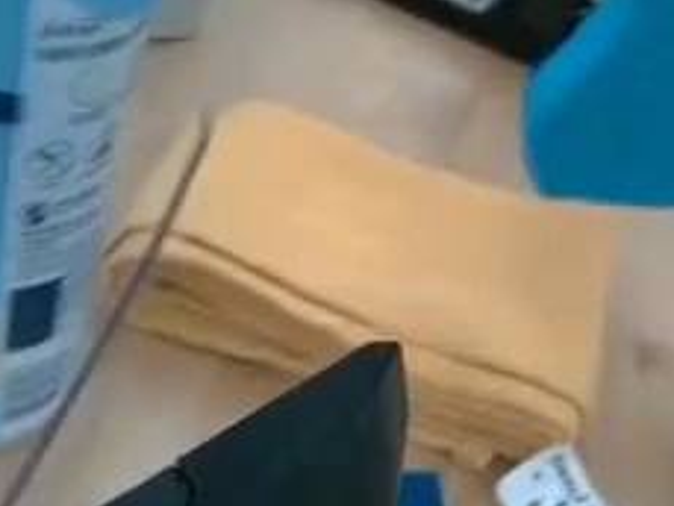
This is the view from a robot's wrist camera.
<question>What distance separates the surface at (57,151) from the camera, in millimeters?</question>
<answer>Approximately 237 mm</answer>
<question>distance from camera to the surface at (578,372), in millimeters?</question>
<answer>Approximately 351 mm</answer>
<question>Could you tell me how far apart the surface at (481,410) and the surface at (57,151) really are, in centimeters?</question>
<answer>Approximately 17.7 cm</answer>
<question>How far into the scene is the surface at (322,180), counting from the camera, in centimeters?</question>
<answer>Approximately 40.2 cm</answer>
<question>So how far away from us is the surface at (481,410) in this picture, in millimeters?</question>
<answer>Approximately 344 mm</answer>
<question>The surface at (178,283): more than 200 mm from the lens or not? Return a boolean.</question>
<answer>True</answer>
